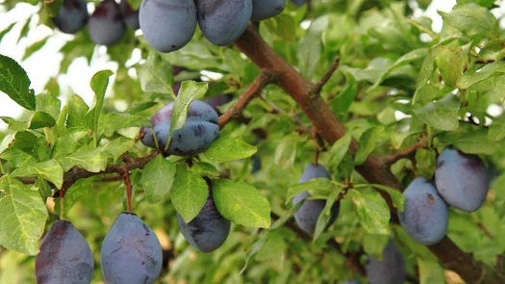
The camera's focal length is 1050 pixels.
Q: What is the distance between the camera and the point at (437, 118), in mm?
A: 669
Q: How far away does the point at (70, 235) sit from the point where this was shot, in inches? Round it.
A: 23
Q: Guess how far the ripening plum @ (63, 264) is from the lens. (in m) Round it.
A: 0.57
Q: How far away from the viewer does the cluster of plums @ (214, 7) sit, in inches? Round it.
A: 25
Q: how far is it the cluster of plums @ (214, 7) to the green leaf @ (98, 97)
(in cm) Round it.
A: 9
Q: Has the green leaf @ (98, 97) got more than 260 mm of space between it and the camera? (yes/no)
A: yes
